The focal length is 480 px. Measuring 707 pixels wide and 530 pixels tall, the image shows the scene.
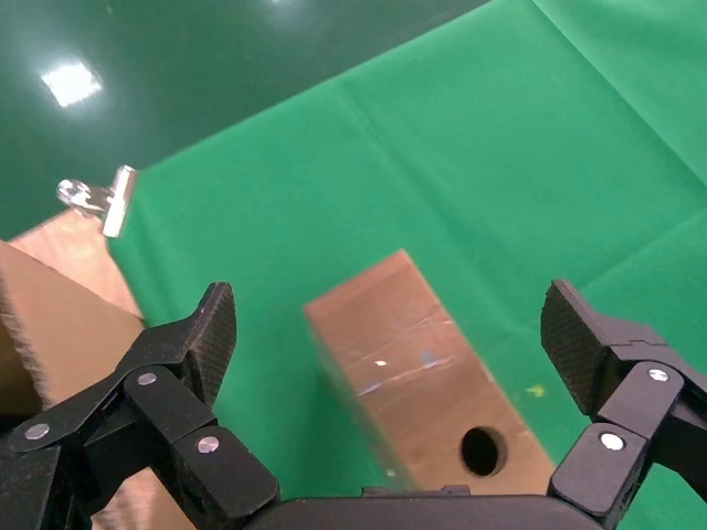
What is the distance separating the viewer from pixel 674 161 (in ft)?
1.623

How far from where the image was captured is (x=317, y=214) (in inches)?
17.81

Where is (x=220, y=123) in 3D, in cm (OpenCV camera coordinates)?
(-12.9, -13.8, 46.8)

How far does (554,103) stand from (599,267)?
179 millimetres

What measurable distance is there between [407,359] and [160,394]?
4.26 inches

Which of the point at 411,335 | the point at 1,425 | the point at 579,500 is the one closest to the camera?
the point at 579,500

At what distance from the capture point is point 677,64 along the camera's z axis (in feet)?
1.736

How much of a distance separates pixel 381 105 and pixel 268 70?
0.390ft

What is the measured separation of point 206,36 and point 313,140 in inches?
6.21

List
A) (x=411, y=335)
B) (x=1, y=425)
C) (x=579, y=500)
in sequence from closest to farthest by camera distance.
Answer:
(x=579, y=500)
(x=411, y=335)
(x=1, y=425)

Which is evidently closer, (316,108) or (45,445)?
(45,445)

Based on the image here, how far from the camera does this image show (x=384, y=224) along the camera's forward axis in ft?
1.491

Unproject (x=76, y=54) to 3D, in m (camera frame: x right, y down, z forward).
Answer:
(-0.273, -0.208, 0.475)

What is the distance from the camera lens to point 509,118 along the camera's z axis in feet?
1.614

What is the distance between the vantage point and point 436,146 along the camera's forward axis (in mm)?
478

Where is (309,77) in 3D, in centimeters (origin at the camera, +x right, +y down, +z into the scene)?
(-4.4, -18.9, 48.7)

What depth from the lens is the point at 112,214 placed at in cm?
43.0

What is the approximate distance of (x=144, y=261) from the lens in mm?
430

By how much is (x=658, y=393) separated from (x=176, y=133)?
45.9 cm

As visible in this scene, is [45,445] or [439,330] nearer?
[45,445]

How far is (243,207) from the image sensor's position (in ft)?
1.473

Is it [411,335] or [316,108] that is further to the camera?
[316,108]

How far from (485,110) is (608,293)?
0.711 feet
